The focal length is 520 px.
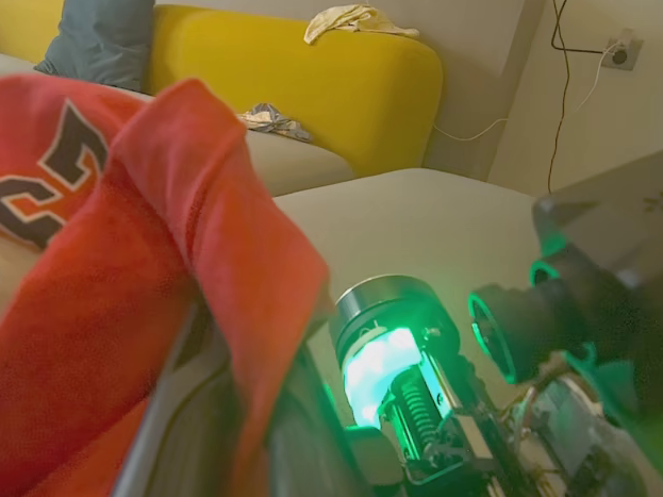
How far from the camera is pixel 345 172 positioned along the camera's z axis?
1.359 meters

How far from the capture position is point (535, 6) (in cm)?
152.7

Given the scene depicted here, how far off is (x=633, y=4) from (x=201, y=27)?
1258 millimetres

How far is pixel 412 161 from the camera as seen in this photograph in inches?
61.61

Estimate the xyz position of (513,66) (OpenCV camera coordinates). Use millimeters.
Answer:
(512, -520, 1550)

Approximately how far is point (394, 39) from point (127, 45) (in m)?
0.894

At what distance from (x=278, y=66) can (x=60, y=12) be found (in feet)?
3.398

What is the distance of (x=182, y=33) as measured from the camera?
1.659 meters

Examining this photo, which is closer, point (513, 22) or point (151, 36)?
point (513, 22)

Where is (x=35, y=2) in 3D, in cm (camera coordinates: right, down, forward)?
(-120.7, -101.0, 194.2)

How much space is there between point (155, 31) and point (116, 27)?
133mm

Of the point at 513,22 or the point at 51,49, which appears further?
the point at 51,49

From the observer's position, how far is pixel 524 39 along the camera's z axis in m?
1.542

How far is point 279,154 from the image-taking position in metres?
1.203

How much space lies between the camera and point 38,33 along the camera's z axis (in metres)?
1.954

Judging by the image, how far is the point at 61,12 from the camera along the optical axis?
1.864 m
